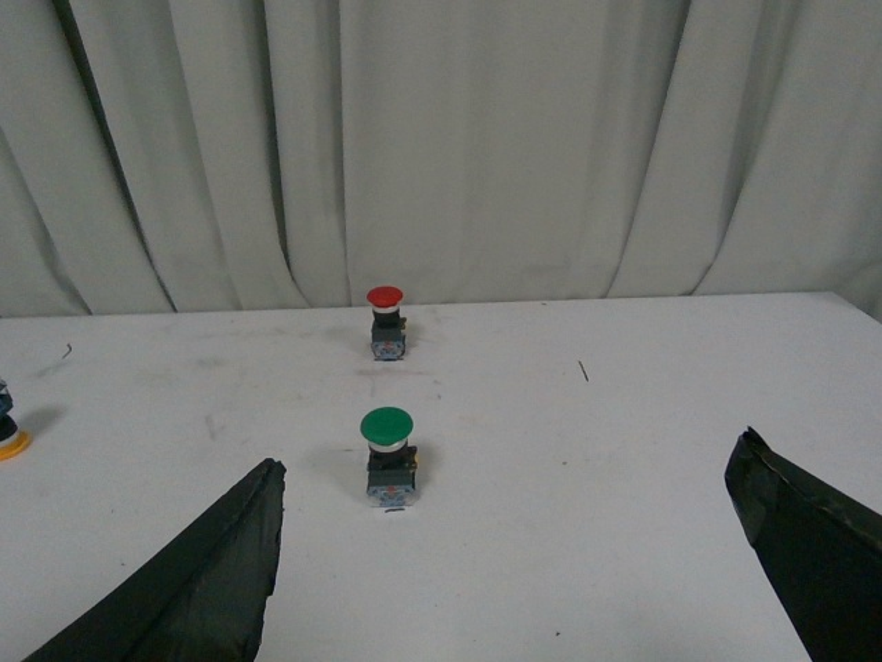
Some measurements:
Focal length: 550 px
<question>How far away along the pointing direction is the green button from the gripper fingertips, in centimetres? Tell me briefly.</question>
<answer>23.8 cm from the fingertips.</answer>
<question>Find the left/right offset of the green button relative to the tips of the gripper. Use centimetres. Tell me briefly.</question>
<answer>4.8 cm to the left.</answer>
